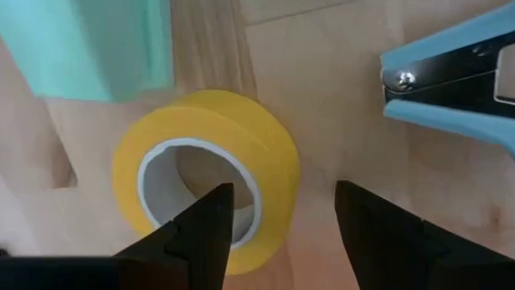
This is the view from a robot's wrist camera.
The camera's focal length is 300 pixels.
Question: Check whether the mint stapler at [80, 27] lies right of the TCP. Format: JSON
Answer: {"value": false}

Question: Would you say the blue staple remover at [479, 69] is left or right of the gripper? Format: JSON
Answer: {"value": "right"}

